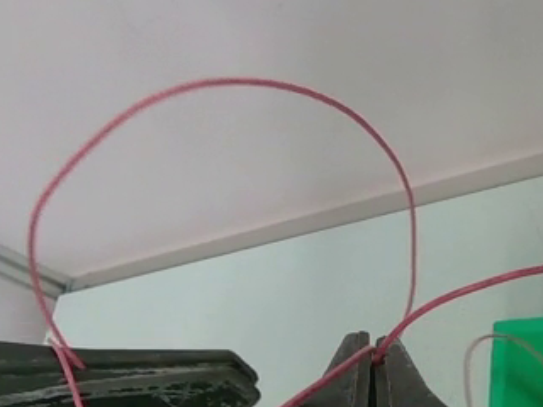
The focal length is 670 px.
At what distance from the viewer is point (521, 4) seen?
1.412ft

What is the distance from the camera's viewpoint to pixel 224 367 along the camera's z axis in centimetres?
17.0

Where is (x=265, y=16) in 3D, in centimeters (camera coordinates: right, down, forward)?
(-0.2, -13.1, 48.9)

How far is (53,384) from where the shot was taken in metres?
0.16

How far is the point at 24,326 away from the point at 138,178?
15.15 inches

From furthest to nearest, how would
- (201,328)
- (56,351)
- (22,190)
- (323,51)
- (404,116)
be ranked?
1. (22,190)
2. (201,328)
3. (404,116)
4. (323,51)
5. (56,351)

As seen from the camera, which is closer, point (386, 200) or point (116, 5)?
point (116, 5)

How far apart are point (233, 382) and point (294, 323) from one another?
0.47 metres

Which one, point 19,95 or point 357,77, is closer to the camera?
point 357,77

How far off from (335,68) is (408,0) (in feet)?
0.28

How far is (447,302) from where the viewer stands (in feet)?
1.74

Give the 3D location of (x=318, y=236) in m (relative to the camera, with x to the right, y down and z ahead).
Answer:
(0.048, 0.034, 0.674)

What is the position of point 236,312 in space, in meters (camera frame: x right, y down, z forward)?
(-0.035, 0.114, 0.698)

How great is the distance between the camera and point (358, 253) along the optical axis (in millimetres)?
626

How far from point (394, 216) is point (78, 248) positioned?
17.44 inches

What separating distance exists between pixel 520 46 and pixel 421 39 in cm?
7.0

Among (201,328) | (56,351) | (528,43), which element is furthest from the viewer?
(201,328)

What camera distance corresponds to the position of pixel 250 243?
2.440 feet

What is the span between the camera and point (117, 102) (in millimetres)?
610

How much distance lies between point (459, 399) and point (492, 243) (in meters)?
0.13

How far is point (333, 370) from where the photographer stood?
11.7 cm

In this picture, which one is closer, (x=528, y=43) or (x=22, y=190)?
(x=528, y=43)

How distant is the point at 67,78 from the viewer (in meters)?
0.59
